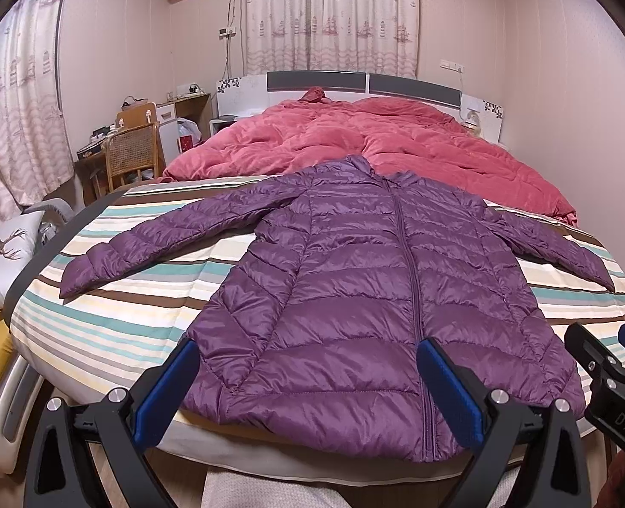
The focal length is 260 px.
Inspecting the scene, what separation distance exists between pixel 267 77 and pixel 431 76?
1.571 meters

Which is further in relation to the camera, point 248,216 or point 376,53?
point 376,53

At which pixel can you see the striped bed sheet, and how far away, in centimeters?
(106, 319), 26.4 centimeters

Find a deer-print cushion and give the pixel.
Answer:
[6, 255]

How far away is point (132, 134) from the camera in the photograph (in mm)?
1145

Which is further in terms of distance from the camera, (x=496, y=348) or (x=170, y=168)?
(x=170, y=168)

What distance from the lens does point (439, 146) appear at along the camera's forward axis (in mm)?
895

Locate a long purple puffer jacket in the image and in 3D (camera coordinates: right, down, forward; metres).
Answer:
[362, 298], at (0.052, 0.045, 0.265)

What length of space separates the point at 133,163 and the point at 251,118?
2.502 ft

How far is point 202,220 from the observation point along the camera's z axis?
0.406 m

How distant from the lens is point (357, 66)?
1947mm

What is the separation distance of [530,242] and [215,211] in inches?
23.58

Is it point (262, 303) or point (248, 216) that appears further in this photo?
point (248, 216)

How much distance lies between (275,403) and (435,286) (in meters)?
0.216

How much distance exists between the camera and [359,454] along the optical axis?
141 millimetres

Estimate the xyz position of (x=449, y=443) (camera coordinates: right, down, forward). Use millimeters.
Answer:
(101, 135, 134)

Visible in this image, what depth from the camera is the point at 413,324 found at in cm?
23.9

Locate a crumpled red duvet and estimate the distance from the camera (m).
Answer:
(362, 139), 0.921 m

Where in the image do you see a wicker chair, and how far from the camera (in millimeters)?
(129,154), 1185 millimeters

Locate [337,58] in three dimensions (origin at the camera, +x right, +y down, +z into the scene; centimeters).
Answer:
(24.3, -180.4, 191.8)

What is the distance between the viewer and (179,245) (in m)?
0.368

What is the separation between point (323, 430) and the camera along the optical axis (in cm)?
14.9

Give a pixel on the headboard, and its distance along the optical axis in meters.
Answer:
(319,82), 2.044 meters
